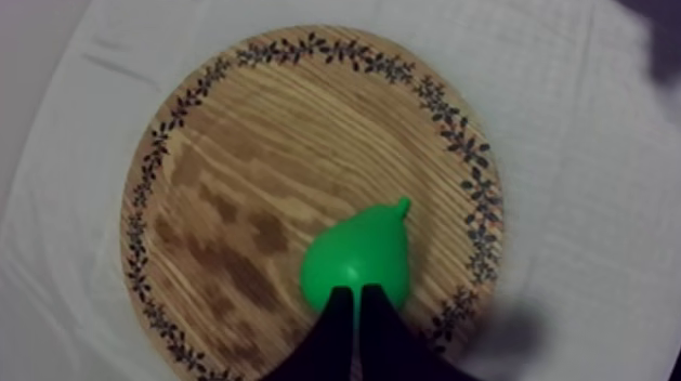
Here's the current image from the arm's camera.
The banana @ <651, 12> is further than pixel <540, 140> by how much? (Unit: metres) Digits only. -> banana not found
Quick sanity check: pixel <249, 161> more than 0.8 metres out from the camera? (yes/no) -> no
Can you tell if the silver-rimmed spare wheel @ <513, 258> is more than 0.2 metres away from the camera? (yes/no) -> no silver-rimmed spare wheel in view
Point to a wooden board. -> <254, 146>
